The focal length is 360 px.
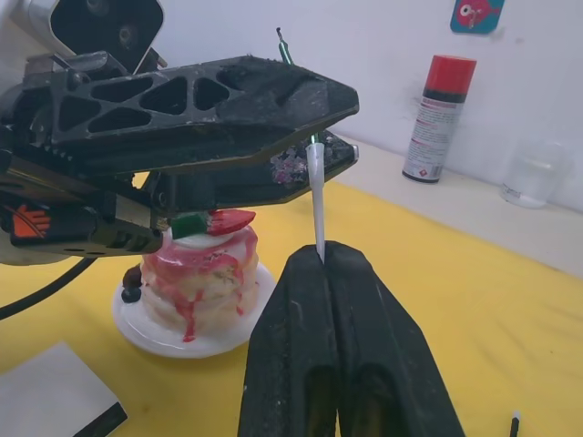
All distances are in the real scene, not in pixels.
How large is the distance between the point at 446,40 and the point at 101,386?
66.0 cm

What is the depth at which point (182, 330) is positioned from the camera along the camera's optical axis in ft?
0.758

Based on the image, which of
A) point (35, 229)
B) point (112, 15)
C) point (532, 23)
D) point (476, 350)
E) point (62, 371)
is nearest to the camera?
point (35, 229)

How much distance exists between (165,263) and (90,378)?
0.086 m

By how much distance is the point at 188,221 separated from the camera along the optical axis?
0.214 metres

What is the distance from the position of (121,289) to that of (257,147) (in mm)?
233

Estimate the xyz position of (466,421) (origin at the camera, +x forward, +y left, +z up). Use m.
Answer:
(0.221, -0.109, -0.125)

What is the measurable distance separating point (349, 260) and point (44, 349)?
244mm

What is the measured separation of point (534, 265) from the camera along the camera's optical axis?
1.231 feet

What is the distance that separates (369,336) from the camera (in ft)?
0.203

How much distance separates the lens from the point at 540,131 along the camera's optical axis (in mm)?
534

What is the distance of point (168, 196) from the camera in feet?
0.423

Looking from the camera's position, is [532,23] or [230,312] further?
[532,23]

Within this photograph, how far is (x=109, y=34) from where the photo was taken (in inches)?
4.92

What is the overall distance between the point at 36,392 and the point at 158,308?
0.080 metres

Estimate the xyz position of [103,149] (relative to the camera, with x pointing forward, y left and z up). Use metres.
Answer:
(0.078, 0.042, 0.016)

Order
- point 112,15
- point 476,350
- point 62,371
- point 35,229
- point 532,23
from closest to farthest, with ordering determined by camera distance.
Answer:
point 35,229 < point 112,15 < point 62,371 < point 476,350 < point 532,23

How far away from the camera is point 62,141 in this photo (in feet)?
0.252

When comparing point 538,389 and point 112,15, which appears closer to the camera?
point 112,15

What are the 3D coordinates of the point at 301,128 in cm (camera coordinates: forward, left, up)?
(7.1, -0.2, 1.8)

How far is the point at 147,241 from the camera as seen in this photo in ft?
0.395
